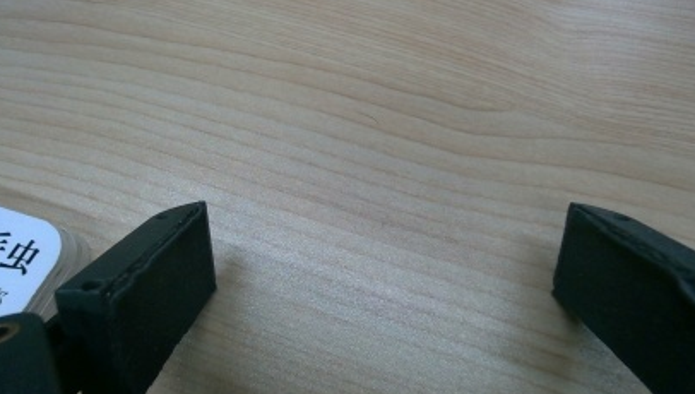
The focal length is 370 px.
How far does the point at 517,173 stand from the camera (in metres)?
0.11

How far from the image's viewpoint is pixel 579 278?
0.250 ft

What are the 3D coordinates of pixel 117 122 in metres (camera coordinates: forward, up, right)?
(0.121, 0.024, -0.075)

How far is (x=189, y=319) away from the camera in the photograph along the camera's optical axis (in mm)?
75

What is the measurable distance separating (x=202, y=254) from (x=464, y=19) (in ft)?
0.41

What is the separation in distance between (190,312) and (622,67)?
0.512 feet

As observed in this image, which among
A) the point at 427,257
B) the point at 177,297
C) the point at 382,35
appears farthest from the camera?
the point at 382,35

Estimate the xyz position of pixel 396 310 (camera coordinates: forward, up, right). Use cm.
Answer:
(9.4, -2.9, 1.2)

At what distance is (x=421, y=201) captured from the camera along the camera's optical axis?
0.11 m

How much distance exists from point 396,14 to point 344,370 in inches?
4.94

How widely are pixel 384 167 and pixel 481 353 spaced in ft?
0.18

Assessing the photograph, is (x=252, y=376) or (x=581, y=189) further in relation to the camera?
(x=581, y=189)

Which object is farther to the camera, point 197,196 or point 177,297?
point 197,196

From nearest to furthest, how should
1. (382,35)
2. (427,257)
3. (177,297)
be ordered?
(177,297) → (427,257) → (382,35)

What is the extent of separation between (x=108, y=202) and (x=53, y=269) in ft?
0.08

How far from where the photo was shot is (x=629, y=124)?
11.8 centimetres

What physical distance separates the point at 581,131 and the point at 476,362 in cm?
8.0

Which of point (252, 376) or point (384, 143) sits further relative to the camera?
point (384, 143)

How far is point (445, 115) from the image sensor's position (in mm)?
120

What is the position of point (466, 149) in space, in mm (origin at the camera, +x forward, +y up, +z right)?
(114, 15, 37)

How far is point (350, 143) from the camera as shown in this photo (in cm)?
11.6

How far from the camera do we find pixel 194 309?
3.06 inches

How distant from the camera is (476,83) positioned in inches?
4.97
